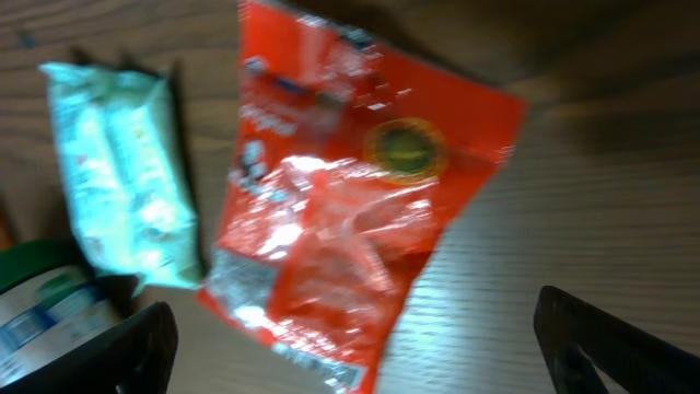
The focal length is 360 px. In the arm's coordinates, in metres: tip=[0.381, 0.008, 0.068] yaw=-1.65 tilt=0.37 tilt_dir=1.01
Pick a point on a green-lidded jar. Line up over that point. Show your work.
Green-lidded jar: pixel (57, 312)
Spot straight below the gripper: (390, 249)
Gap right in the image ≈ -0.203 m
Gap up in the image ≈ -0.067 m
Image right, in the arm's axes = (cos(yaw), sin(yaw)) = (cos(-1.65), sin(-1.65)) = (-0.079, -0.997)
Image up, in the arm's axes = (-sin(yaw), cos(yaw)) = (0.997, -0.079)
Move = gap right × image right + gap up × image up = -0.203 × (-0.079, -0.997) + (-0.067) × (0.997, -0.079) = (-0.051, 0.208) m
New position = tip + move = (0.381, 0.008) + (-0.051, 0.208) = (0.330, 0.216) m
Length of the move = √((-0.051)² + 0.208²) = 0.214 m
Lined up already (within 0.02 m)? 0.214 ≥ 0.02, so no
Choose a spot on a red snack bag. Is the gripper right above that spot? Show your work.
Red snack bag: pixel (375, 138)
Spot straight below the gripper: (390, 249)
Gap right in the image ≈ -0.007 m
Gap up in the image ≈ 0.045 m
Image right, in the arm's axes = (cos(yaw), sin(yaw)) = (cos(-1.65), sin(-1.65)) = (-0.079, -0.997)
Image up, in the arm's axes = (-sin(yaw), cos(yaw)) = (0.997, -0.079)
Move = gap right × image right + gap up × image up = -0.007 × (-0.079, -0.997) + 0.045 × (0.997, -0.079) = (0.045, 0.003) m
New position = tip + move = (0.381, 0.008) + (0.045, 0.003) = (0.426, 0.011) m
Length of the move = √(0.045² + 0.003²) = 0.045 m
Lined up (within 0.02 m)? 0.045 ≥ 0.02, so no
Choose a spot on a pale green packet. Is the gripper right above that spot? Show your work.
Pale green packet: pixel (127, 195)
Spot straight below the gripper: (390, 249)
Gap right in the image ≈ -0.150 m
Gap up in the image ≈ 0.007 m
Image right, in the arm's axes = (cos(yaw), sin(yaw)) = (cos(-1.65), sin(-1.65)) = (-0.079, -0.997)
Image up, in the arm's axes = (-sin(yaw), cos(yaw)) = (0.997, -0.079)
Move = gap right × image right + gap up × image up = -0.150 × (-0.079, -0.997) + 0.007 × (0.997, -0.079) = (0.019, 0.149) m
New position = tip + move = (0.381, 0.008) + (0.019, 0.149) = (0.400, 0.157) m
Length of the move = √(0.019² + 0.149²) = 0.150 m
Lined up (within 0.02 m)? 0.150 ≥ 0.02, so no
